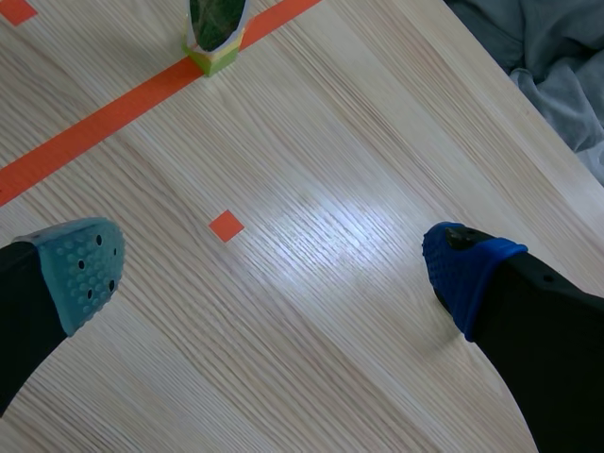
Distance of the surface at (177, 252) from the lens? It's about 0.270 m away.
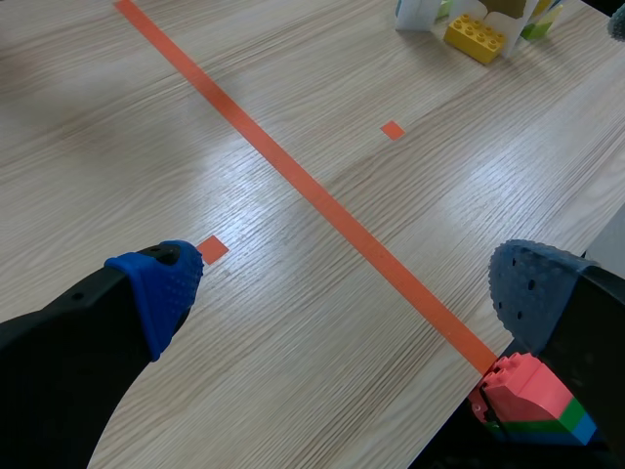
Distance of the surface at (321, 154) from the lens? It's about 0.356 m away.
